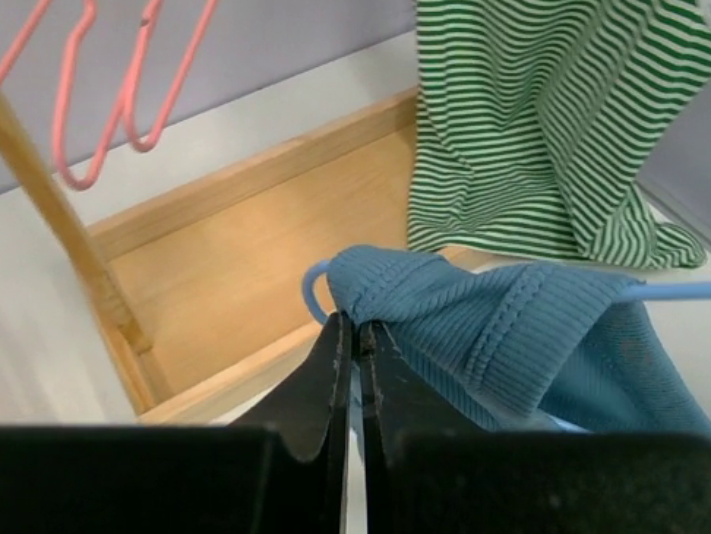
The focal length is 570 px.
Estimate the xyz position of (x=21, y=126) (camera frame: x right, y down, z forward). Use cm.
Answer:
(-20.3, -8.5, 34.8)

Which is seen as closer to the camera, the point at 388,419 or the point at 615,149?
the point at 388,419

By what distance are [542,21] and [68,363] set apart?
56.5 cm

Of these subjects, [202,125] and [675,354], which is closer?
[675,354]

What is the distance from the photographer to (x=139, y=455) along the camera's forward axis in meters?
0.03

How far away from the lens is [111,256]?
2.043 feet

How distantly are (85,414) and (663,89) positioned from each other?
0.58m

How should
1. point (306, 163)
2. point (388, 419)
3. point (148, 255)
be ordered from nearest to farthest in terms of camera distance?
point (388, 419) → point (148, 255) → point (306, 163)

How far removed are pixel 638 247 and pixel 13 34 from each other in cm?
68.0

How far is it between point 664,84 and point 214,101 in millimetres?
550

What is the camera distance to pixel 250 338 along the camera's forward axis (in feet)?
1.89

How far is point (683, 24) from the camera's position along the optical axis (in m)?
0.42

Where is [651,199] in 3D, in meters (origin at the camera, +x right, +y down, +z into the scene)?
(0.377, -0.085, 0.711)

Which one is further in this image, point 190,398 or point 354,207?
point 354,207

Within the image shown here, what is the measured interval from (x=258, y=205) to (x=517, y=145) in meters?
0.31

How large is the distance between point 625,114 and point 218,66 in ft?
1.62

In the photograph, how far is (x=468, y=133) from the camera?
2.164 feet

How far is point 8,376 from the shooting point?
1.825 ft

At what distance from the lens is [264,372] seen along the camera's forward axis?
1.712ft

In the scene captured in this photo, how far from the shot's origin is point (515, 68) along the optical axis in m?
0.59

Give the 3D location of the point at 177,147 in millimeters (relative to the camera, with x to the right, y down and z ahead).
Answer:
(-228, -154, 734)

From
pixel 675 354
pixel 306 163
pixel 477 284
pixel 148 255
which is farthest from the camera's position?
pixel 306 163

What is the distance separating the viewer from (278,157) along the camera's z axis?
0.66 m
